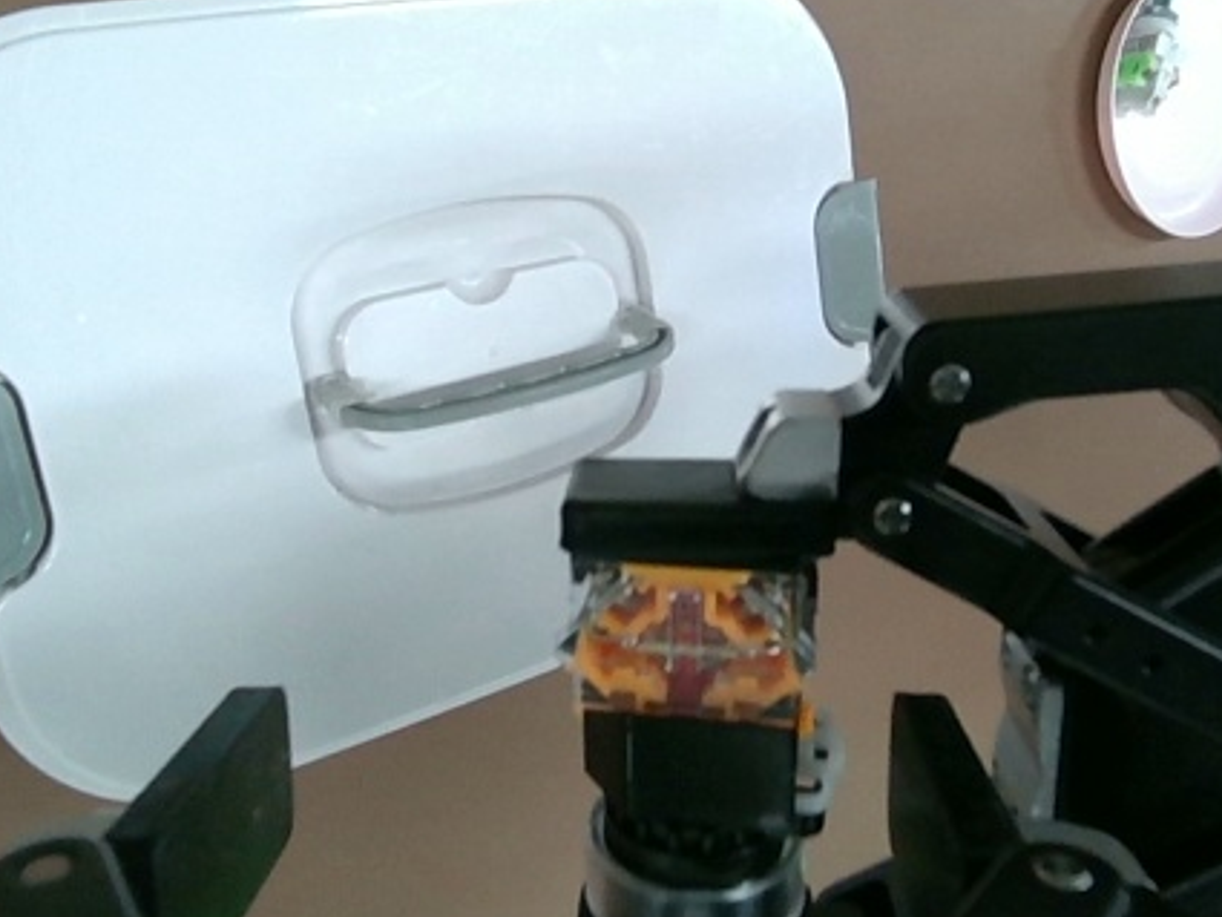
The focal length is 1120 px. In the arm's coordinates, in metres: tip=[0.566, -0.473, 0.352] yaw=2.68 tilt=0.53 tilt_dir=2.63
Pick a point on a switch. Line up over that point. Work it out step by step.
Switch: pixel (697, 745)
Going straight down, the gripper lands at: (586, 758)
Gap right in the picture ≈ 0.013 m
Gap up in the picture ≈ 0.002 m
Picture right, in the arm's axes = (cos(yaw), sin(yaw)) = (cos(2.68), sin(2.68)) = (-0.895, 0.445)
Picture up, in the arm's axes = (-sin(yaw), cos(yaw)) = (-0.445, -0.895)
Move = gap right · picture right + gap up · picture up = 0.013 · (-0.895, 0.445) + 0.002 · (-0.445, -0.895) = (-0.013, 0.004) m
Goal = tip + move = (0.566, -0.473) + (-0.013, 0.004) = (0.553, -0.469) m
Length of the move = √((-0.013)² + 0.004²) = 0.014 m
Lined up already (within 0.02 m)? 0.014 < 0.02, so yes
